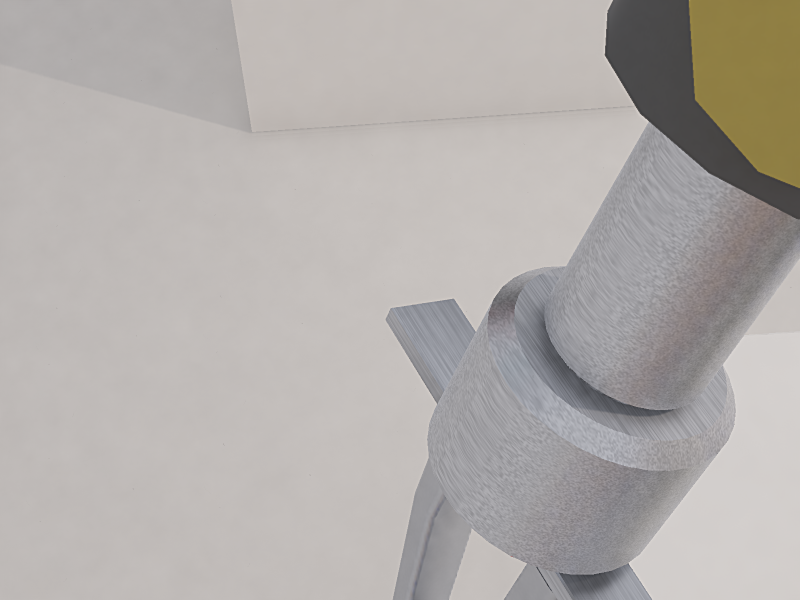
larger camera distance pixel (585, 382) or pixel (591, 54) - Pixel (591, 54).
larger camera distance pixel (326, 552) or pixel (735, 70) - Pixel (326, 552).
camera range to pixel (203, 145) - 1.9 meters.
pixel (14, 140) camera depth - 1.9 meters.
pixel (356, 227) distance from lens - 1.9 meters.
Euclidean pixel (326, 552)–pixel (203, 145) - 0.6 meters.
est. distance pixel (356, 227) to pixel (735, 70) - 1.6 meters.
